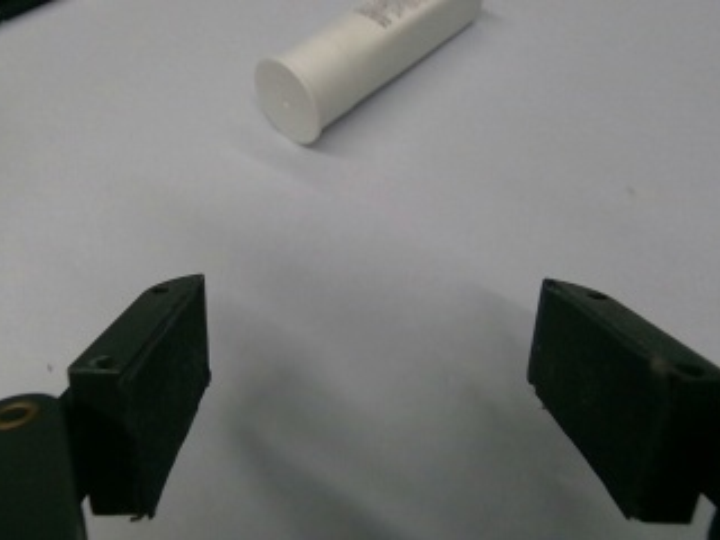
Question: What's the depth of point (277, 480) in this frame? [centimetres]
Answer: I'd say 10.5 cm.

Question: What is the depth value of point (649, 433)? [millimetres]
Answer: Its depth is about 68 mm.

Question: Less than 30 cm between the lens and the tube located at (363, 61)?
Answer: yes

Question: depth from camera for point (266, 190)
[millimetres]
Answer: Roughly 143 mm from the viewpoint.

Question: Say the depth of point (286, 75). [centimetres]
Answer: Its depth is about 13.4 cm.

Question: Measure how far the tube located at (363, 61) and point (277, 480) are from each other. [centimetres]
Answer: About 11.5 cm apart.

